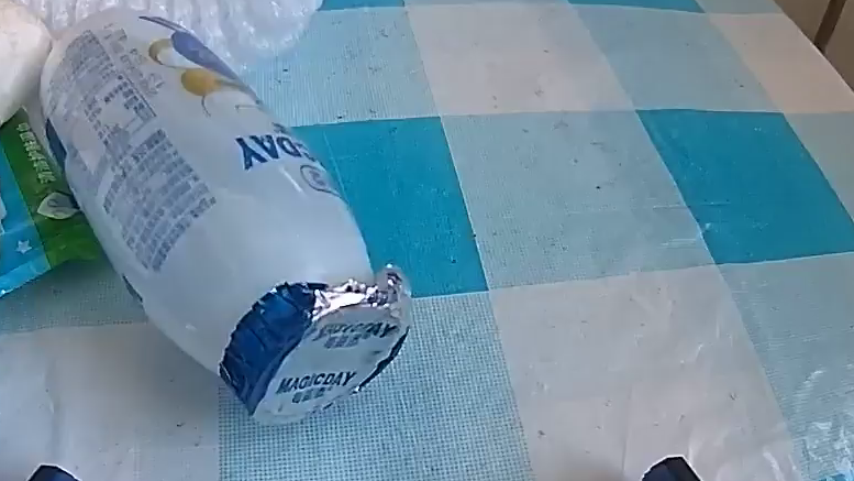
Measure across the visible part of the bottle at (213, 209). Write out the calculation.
Actual size ≈ 3.6 cm
Opposite edges: (122, 276), (303, 144)
Apparent size = √((303 − 122)² + (276 − 144)²) = 224 px
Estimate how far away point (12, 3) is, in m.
0.134
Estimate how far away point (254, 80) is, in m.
0.179
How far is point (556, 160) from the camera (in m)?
0.161
